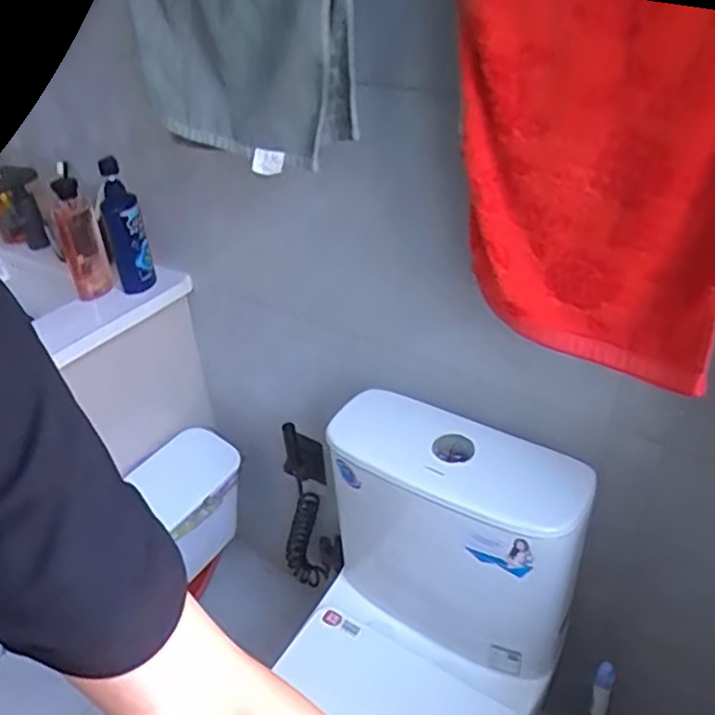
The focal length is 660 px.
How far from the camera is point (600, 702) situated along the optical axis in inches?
41.54

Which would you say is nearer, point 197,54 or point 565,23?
point 565,23

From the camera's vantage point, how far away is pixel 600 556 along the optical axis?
1115 millimetres

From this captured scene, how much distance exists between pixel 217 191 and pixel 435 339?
48.6 cm

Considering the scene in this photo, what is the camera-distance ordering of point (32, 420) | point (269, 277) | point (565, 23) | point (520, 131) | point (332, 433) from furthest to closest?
1. point (269, 277)
2. point (332, 433)
3. point (520, 131)
4. point (565, 23)
5. point (32, 420)

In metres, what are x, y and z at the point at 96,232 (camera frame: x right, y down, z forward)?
(-0.455, -0.219, 1.146)

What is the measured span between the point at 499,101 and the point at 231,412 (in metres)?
0.866

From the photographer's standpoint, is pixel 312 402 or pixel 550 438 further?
pixel 312 402

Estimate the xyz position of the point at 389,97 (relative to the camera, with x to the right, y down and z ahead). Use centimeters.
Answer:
(4.0, -32.3, 81.6)

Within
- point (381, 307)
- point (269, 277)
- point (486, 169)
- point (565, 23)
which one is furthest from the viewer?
point (269, 277)

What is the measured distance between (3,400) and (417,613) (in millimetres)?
947

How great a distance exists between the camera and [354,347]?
113.0 cm

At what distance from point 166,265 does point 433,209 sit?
57.4 cm

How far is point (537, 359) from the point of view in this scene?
908mm

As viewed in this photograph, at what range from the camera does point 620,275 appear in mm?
661

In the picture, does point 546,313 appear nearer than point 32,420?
No

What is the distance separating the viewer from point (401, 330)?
3.431ft

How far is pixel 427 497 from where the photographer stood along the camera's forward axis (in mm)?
860

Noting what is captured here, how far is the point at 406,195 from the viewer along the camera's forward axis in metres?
0.895

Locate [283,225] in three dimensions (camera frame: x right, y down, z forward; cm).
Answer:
(-12.6, -22.6, 112.1)

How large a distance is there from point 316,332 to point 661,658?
83.3 cm

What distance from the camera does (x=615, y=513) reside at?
1.049 m

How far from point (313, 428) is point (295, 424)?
3.6 cm
